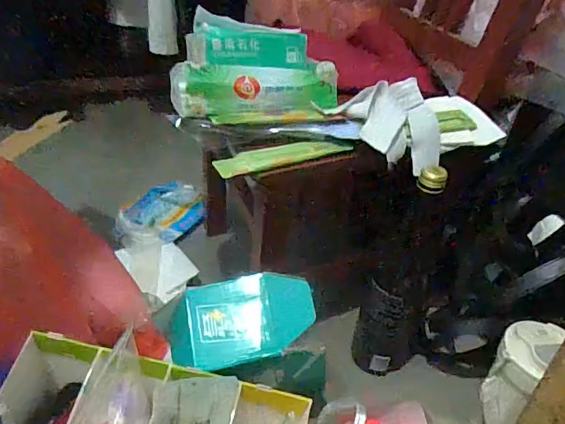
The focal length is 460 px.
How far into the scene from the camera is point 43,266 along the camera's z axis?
1.584 ft

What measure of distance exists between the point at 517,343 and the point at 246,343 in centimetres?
30.8

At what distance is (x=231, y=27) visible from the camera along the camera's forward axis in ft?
1.58

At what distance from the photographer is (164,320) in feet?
1.61

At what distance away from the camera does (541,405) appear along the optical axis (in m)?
0.46

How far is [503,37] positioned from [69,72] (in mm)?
981

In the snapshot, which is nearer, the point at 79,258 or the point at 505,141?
the point at 79,258

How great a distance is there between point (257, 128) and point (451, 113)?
0.24 m

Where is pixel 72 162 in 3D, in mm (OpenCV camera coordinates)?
(-534, -127, 1179)

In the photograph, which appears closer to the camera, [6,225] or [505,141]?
[6,225]

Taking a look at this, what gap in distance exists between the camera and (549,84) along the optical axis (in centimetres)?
53.7

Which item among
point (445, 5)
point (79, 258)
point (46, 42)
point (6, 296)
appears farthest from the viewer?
point (46, 42)

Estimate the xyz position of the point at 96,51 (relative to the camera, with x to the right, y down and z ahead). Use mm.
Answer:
(-453, -390, 1127)

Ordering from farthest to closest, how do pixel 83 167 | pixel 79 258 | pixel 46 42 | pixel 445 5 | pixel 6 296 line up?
pixel 83 167 > pixel 46 42 > pixel 445 5 > pixel 79 258 > pixel 6 296

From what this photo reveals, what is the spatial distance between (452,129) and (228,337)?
0.34 metres

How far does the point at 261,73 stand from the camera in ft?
1.57

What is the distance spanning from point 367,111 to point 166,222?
459 millimetres

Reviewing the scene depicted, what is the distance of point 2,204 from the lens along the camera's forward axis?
0.45 meters

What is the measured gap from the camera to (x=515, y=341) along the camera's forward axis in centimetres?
52.6

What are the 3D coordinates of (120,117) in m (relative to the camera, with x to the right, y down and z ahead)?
(-0.419, -0.246, 1.201)

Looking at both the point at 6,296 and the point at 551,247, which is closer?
the point at 6,296

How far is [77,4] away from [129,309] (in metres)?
0.83

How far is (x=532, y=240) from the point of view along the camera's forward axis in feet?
1.93
